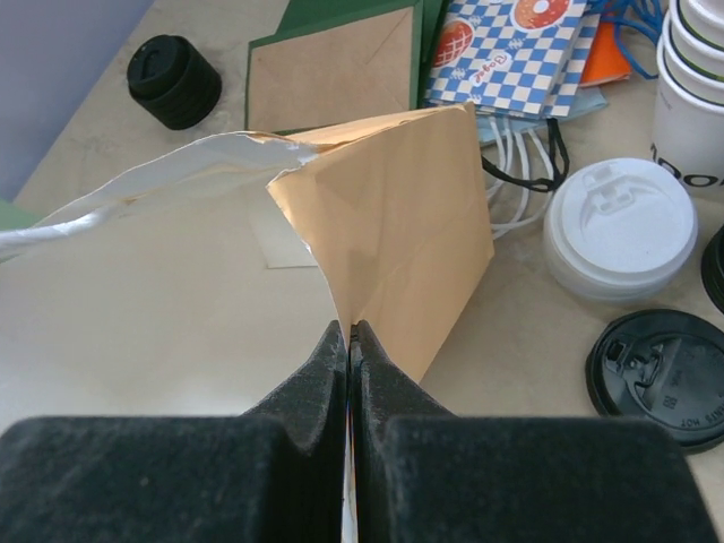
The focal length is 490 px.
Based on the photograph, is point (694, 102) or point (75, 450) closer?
point (75, 450)

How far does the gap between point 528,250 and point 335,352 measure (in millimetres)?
300

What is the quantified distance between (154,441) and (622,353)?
1.093ft

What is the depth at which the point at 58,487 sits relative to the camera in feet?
0.101

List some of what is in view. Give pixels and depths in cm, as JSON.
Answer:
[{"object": "white-lidded cup", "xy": [620, 226], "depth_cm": 31.6}, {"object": "black lid", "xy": [671, 379], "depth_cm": 30.0}]

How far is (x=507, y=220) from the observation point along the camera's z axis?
394 mm

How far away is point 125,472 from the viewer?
31 mm

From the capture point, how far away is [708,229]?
0.340 meters

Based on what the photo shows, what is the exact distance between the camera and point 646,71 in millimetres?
388

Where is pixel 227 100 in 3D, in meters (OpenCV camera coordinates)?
(-0.154, -0.196, 0.560)

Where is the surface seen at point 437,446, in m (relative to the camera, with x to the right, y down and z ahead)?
(0.005, 0.012, 0.033)

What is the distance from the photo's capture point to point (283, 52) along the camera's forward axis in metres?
0.487

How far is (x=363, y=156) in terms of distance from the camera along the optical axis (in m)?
0.153

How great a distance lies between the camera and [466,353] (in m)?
0.369

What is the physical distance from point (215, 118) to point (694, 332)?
0.497 meters

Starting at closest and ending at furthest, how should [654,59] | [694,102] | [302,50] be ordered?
[694,102], [654,59], [302,50]

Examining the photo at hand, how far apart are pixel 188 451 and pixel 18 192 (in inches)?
31.58

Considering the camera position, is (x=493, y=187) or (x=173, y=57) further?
(x=173, y=57)
